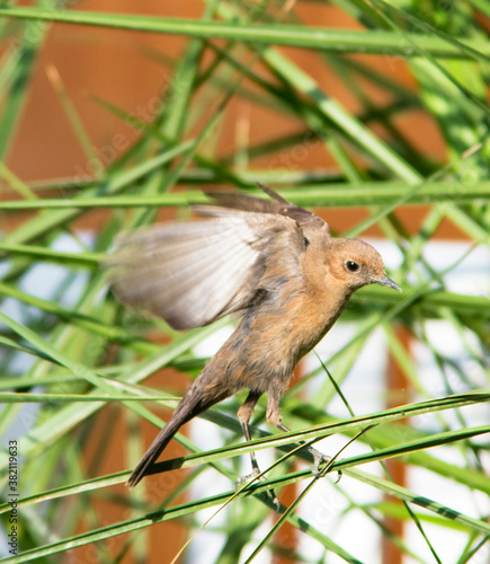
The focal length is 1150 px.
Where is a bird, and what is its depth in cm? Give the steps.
Location: (250, 284)
Edges: (128, 478), (329, 230)
Apparent size = sqrt((329 - 128)^2 + (478 - 230)^2) = 319 px
Actual size ≈ 14.3 cm
Depth = focal length * actual size / apparent size = 1150 * 14.3 / 319 = 51.6 cm
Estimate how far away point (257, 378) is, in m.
0.537
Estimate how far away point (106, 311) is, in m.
0.590
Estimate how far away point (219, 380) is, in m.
0.530
